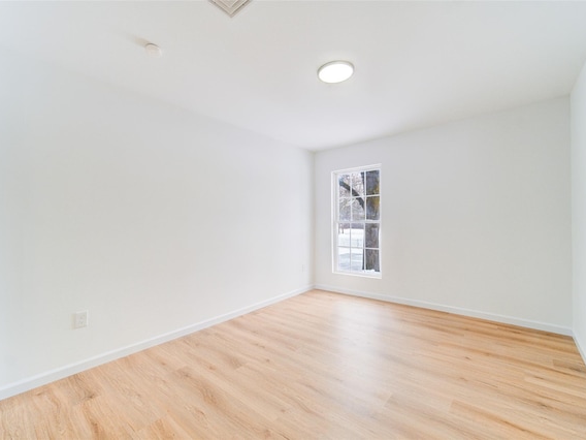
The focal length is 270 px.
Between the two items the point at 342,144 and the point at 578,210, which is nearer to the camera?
the point at 578,210

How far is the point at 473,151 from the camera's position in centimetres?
323

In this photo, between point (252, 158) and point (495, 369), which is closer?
point (495, 369)

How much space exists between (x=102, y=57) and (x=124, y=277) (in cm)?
179

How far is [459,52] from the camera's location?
78.1 inches

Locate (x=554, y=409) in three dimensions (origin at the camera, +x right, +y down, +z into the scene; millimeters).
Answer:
(1625, 1174, 1644)

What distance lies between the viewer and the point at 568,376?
6.47ft

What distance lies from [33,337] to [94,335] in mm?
378

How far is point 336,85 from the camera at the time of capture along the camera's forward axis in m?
2.47

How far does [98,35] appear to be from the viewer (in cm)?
186

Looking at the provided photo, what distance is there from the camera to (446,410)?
166 centimetres

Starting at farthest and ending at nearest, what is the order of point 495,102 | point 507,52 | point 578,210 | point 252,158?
point 252,158
point 495,102
point 578,210
point 507,52

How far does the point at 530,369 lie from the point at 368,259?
232 cm

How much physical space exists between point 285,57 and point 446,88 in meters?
1.57

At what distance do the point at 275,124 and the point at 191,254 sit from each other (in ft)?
6.16

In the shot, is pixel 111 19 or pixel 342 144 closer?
pixel 111 19

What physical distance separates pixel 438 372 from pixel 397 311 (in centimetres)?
143

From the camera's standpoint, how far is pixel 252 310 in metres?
3.62

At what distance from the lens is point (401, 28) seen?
5.76 ft

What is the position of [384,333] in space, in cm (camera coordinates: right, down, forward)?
(96, 118, 282)

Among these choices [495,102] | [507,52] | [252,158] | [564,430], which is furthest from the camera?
[252,158]

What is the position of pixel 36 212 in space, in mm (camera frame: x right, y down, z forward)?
(-1888, -57, 2051)

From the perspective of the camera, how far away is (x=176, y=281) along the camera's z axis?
9.35 ft
